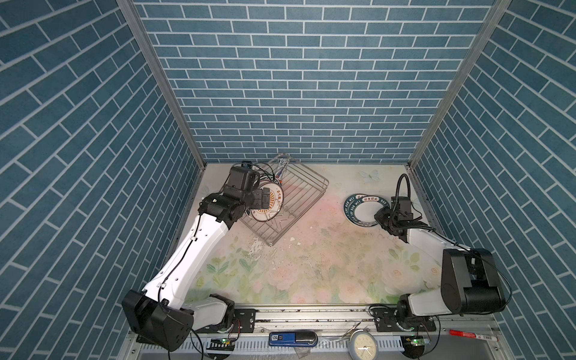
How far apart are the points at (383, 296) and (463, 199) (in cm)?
50.1
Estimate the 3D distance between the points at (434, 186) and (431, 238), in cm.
62.2
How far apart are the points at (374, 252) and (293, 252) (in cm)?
34.0
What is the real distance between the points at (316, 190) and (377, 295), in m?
0.505
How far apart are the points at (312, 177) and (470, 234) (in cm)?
68.0
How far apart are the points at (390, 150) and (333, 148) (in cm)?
31.5
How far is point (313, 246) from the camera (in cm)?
92.7
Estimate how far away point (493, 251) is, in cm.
75.3
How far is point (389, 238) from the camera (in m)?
0.954
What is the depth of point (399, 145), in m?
1.186
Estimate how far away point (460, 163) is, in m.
0.906
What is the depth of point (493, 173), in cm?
75.5
